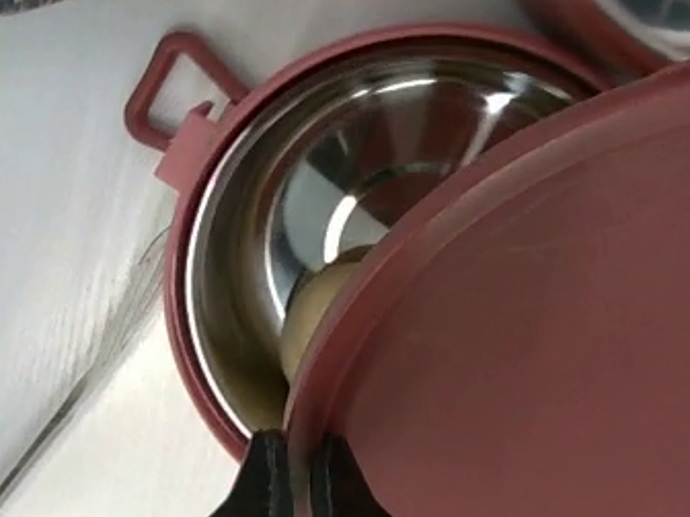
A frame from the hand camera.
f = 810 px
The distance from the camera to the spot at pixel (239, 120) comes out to 20.7 cm.
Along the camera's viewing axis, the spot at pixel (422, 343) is 13.3 cm out.
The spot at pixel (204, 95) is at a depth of 27.0 cm.
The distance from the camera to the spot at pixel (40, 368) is 29.9 cm.
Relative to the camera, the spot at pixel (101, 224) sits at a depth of 28.3 cm.
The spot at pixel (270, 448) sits 12.9 cm from the camera.
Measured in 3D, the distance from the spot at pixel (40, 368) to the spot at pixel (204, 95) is 12.1 cm.
